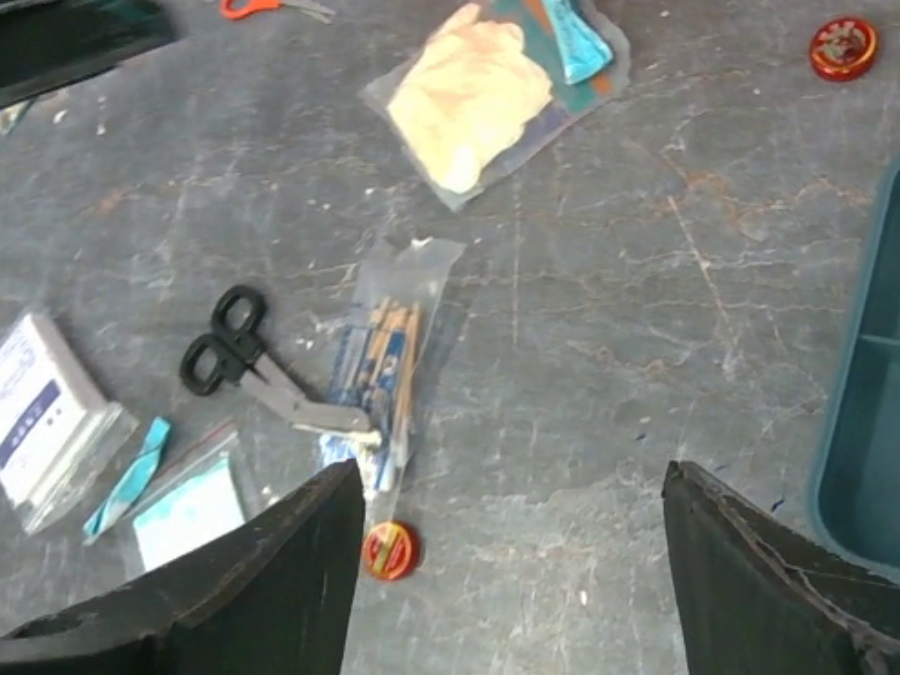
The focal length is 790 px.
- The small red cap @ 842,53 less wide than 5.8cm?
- yes
